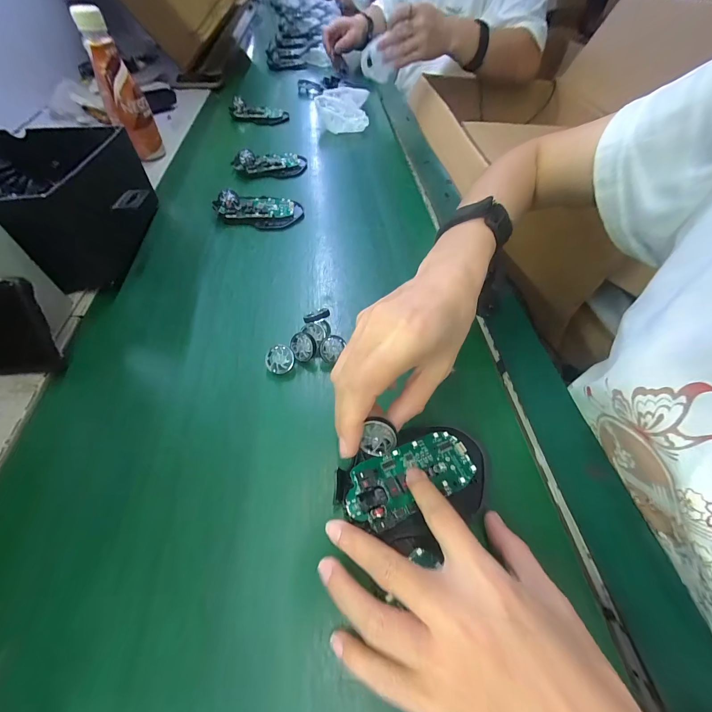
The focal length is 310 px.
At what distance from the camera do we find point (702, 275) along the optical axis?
18.3 cm

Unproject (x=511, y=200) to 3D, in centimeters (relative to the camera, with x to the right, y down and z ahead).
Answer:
(15.8, -15.9, 31.8)

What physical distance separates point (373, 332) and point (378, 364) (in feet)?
0.071

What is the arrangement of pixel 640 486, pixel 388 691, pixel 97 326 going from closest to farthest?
pixel 388 691 → pixel 640 486 → pixel 97 326

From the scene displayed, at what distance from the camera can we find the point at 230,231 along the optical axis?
419mm

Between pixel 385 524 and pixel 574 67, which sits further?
pixel 574 67

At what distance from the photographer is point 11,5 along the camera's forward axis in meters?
0.639

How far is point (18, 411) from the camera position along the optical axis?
255 mm

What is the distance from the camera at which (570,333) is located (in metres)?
0.997

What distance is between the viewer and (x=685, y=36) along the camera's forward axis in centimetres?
76.1

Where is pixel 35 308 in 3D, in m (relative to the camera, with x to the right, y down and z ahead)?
(-0.259, -0.039, 0.252)

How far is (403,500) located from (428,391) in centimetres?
8.2

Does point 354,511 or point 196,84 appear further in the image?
point 196,84

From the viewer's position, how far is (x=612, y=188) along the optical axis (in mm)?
246

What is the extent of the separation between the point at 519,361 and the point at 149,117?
2.146ft

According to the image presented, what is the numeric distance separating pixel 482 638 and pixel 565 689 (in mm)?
33

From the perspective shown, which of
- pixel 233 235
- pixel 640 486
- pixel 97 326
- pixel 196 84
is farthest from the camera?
pixel 196 84

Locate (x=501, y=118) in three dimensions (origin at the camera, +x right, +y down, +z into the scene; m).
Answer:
(0.402, -0.657, 0.862)

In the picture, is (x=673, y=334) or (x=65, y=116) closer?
(x=673, y=334)

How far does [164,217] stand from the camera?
1.452 ft

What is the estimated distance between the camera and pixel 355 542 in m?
0.183

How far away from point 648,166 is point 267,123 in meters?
0.691

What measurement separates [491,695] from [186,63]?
4.325ft
